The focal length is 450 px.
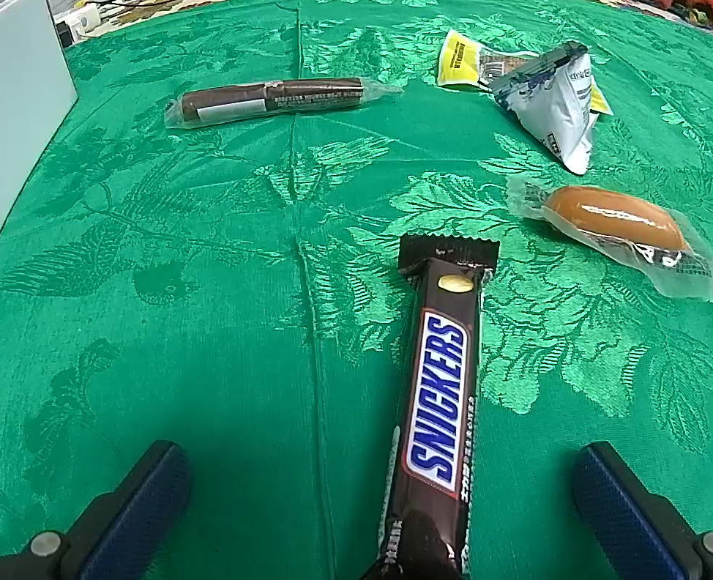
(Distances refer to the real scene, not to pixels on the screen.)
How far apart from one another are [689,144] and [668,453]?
20.0cm

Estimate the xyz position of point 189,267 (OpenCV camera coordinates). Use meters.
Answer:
(-0.060, -0.008, 0.155)

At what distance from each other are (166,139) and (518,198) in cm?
17.5

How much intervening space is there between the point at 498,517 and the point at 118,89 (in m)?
0.335

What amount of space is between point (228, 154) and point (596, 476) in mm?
192

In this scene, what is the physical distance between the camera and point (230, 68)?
0.265 m

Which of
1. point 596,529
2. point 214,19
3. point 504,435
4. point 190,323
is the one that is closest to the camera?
point 596,529

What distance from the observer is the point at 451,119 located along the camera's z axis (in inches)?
8.23

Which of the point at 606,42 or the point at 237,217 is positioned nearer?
the point at 237,217

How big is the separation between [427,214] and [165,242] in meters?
0.100

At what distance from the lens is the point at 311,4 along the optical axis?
0.350 metres

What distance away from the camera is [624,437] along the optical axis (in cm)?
10.7

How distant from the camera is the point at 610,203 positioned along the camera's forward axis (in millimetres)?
141

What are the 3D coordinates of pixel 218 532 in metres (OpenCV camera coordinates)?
(-0.036, 0.061, 0.099)

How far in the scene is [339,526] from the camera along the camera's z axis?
0.326 ft

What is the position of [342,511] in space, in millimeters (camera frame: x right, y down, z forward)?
(-4, 54, 102)

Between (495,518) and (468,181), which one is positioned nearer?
(495,518)

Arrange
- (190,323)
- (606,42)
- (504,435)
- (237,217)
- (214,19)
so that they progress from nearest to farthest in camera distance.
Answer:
(504,435), (190,323), (237,217), (606,42), (214,19)

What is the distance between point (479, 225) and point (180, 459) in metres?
0.126

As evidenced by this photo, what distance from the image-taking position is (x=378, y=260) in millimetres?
152

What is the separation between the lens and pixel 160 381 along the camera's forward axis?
0.127 meters

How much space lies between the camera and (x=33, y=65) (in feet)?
0.675
